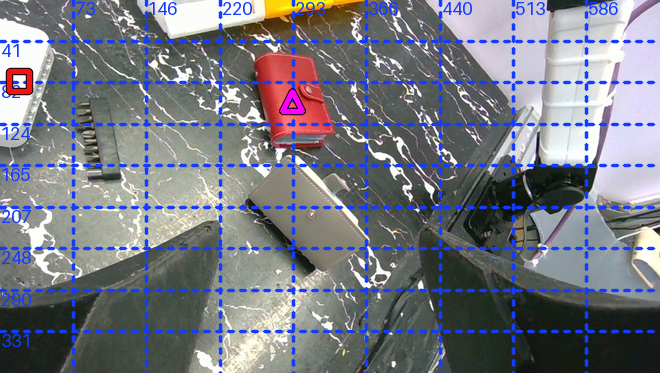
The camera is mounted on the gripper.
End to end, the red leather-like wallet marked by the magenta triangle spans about 111 mm.
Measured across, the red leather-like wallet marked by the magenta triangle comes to 71 mm.
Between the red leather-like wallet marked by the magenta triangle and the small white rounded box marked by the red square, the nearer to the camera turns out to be the small white rounded box.
